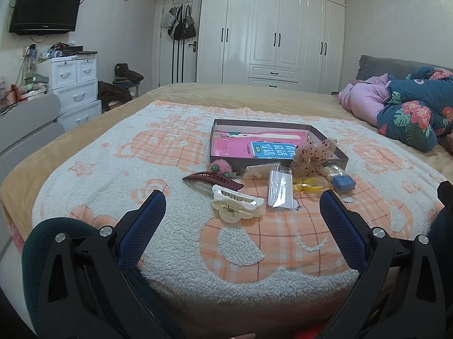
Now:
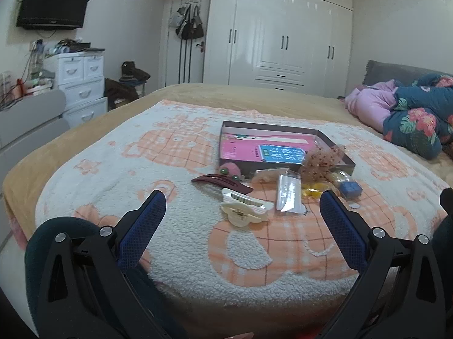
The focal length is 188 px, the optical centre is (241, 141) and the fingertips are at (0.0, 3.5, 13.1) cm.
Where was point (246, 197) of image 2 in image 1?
[237, 194]
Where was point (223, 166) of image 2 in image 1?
[214, 163]
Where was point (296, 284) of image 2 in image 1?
[289, 280]
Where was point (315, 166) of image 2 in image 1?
[307, 160]
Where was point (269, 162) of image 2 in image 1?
[261, 159]
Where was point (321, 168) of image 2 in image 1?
[313, 163]
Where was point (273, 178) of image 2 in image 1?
[264, 174]
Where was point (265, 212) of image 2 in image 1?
[255, 207]
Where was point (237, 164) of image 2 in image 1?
[227, 161]
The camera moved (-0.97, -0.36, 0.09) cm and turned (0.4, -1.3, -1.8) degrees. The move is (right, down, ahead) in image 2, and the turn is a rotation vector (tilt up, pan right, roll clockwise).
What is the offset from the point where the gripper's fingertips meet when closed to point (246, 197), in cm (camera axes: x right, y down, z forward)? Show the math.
Same point in image 1: (237, 194)
Lens distortion: small
Without the rotation = (237, 194) rotated by (-0.4, 1.3, 1.8) degrees = (240, 195)
Parallax in x = 240 - 246 = -6 px, too small to triangulate
Estimated depth ~ 25.8 cm
Right of the camera ~ 0.7 cm
Down from the camera ~ 8.0 cm
From the fingertips = (right, down, depth) - fingertips = (0.7, 8.0, 25.8) - (0.0, 3.5, 13.1) = (0.7, 4.5, 12.7) cm
Is that point where the fingertips would close? no
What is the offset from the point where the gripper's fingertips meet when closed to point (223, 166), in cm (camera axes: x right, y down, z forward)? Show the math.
Same point in image 1: (214, 163)
Lens distortion: small
Without the rotation = (214, 163) rotated by (-0.4, 1.3, 1.8) degrees = (218, 163)
Parallax in x = 218 - 223 = -5 px, too small to triangulate
Estimated depth ~ 32.2 cm
Right of the camera = (x - centre x) * depth / focal length = (223 - 241) * 32.2 / 188 = -3.1 cm
Down from the camera = (y - centre y) * depth / focal length = (166 - 141) * 32.2 / 188 = 4.3 cm
From the fingertips = (right, down, depth) - fingertips = (-3.1, 4.3, 32.2) - (0.0, 3.5, 13.1) = (-3.1, 0.8, 19.1) cm
Is that point where the fingertips would close? no
